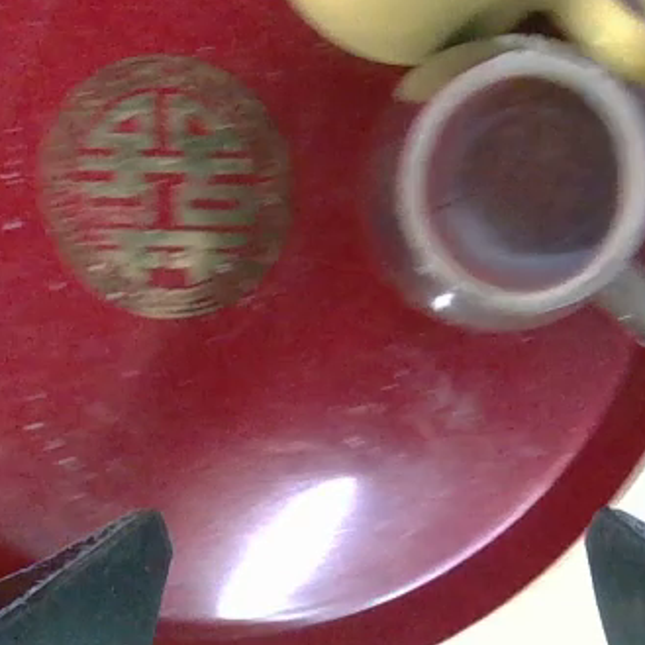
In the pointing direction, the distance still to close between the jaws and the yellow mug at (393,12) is 10.9cm.
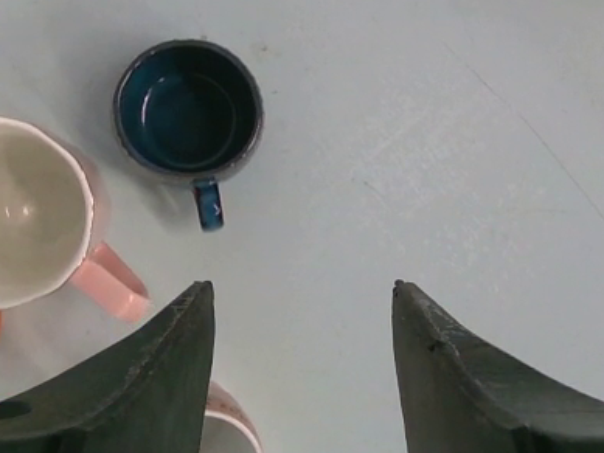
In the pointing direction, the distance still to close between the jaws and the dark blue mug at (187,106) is 21.4cm.
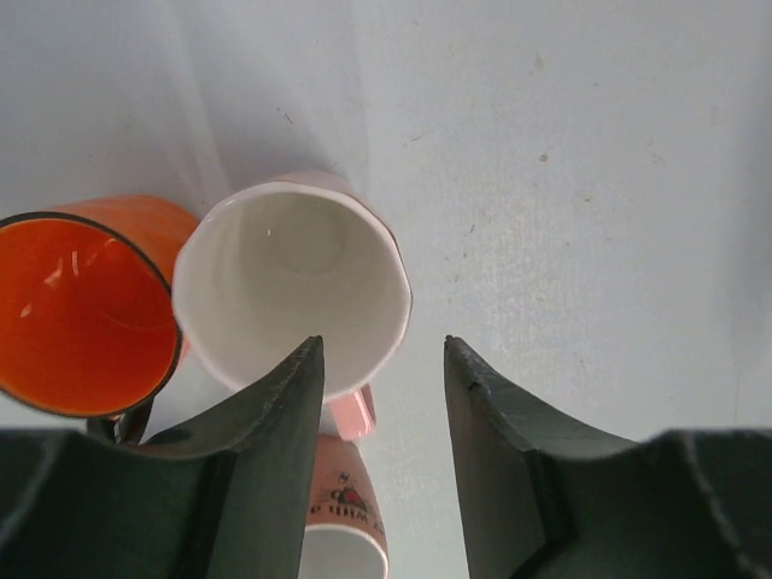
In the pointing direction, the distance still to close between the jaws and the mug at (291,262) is 10.5cm.
